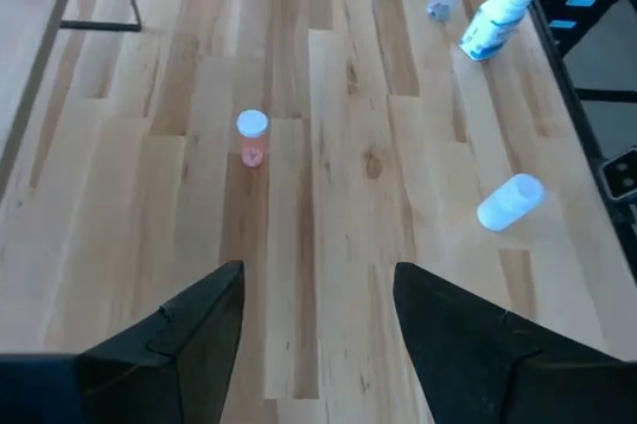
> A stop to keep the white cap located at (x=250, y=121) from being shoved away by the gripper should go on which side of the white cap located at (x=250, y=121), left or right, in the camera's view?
left
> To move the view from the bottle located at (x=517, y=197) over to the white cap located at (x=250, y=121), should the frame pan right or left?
left
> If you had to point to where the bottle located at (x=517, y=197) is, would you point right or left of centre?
right
